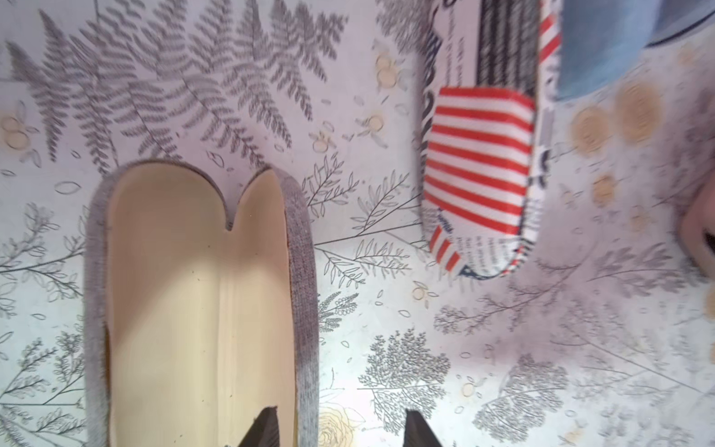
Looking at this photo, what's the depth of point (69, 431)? About 14.3 cm
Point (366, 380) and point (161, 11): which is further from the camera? Point (366, 380)
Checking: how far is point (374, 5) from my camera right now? About 17.2 cm
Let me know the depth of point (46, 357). About 14.1 cm
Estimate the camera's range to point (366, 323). About 17.8 cm
